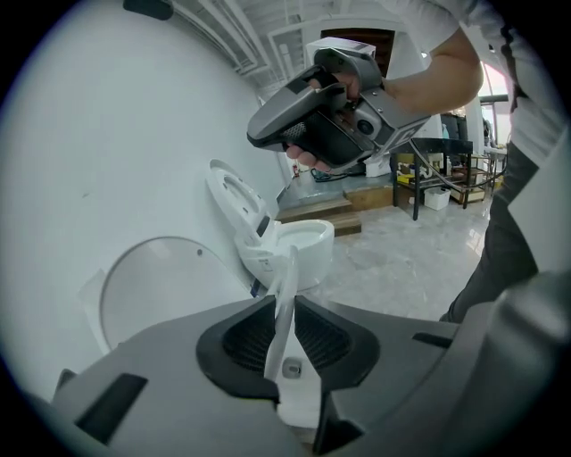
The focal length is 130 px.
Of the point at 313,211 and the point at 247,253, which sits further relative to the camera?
the point at 313,211

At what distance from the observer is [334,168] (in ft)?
0.454

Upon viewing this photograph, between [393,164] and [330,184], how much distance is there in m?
1.144

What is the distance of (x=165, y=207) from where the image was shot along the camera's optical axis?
19.08 inches

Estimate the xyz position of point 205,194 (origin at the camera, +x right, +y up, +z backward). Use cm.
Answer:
(-50.4, 22.2, -75.1)

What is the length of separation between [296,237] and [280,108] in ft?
3.247

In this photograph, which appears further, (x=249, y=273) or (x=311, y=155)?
(x=249, y=273)

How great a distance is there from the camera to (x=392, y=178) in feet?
5.639

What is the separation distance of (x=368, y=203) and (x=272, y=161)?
71.15 inches

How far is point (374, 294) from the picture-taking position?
2.411 ft

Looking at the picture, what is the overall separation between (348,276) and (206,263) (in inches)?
37.58

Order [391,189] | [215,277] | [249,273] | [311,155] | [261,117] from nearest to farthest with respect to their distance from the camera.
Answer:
[261,117], [311,155], [215,277], [249,273], [391,189]

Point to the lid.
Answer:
[161,286]

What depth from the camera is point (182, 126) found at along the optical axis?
57.1cm

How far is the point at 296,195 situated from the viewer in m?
2.342

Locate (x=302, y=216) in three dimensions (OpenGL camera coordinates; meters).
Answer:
(0.204, 0.174, -1.757)

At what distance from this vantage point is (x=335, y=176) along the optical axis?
2.785 m

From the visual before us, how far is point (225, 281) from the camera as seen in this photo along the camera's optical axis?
37.5 cm
